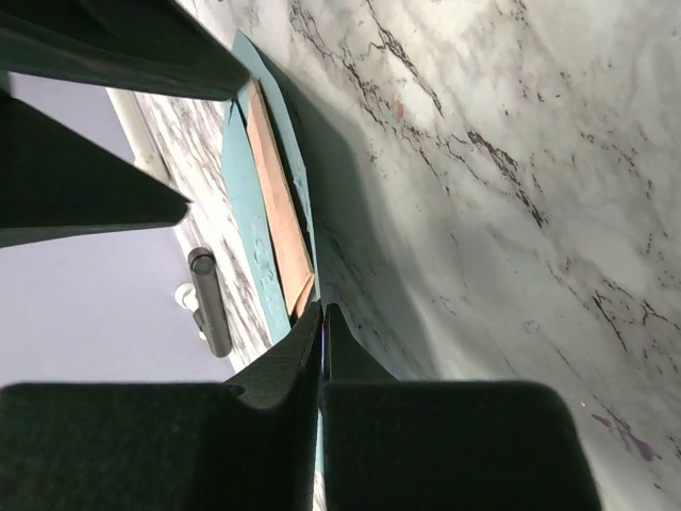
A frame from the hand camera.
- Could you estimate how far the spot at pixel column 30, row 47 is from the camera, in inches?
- 3.4 in
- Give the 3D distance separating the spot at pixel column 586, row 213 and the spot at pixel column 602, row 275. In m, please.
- 0.014 m
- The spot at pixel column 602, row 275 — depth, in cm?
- 9.1 cm
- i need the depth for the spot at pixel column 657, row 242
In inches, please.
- 3.1 in
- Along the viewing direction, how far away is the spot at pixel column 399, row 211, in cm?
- 14.5 cm
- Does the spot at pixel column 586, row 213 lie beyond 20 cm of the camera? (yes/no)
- no
